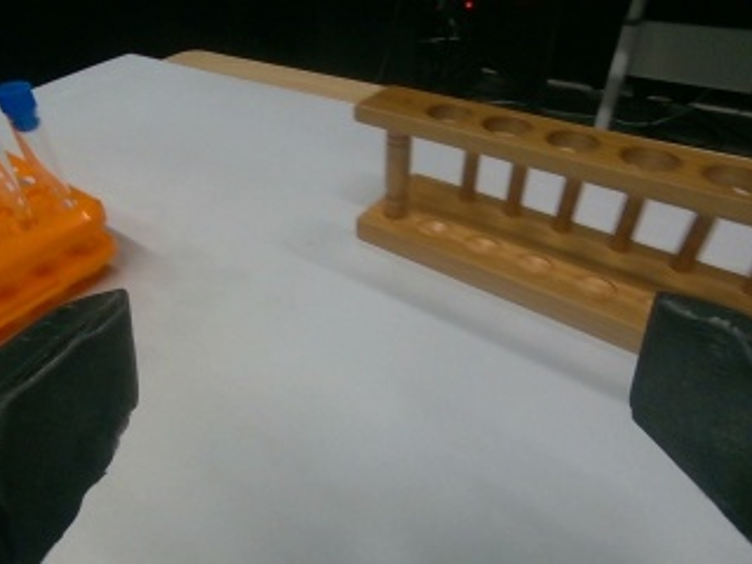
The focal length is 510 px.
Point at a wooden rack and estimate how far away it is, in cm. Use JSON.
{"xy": [574, 271], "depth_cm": 26.2}
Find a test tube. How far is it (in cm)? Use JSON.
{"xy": [15, 92], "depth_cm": 23.4}
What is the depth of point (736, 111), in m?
1.76
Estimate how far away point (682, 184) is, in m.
0.19
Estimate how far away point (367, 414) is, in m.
0.22
